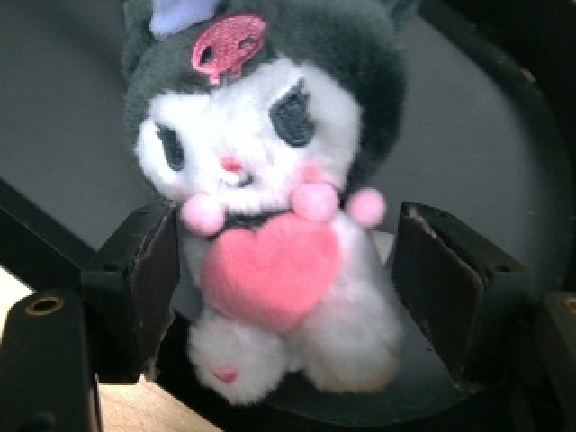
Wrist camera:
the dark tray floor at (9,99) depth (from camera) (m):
0.126
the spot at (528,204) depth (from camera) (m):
0.145
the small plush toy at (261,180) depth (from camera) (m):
0.089
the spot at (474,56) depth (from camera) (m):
0.144
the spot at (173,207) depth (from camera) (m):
0.087
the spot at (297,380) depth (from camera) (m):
0.134
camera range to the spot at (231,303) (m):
0.088
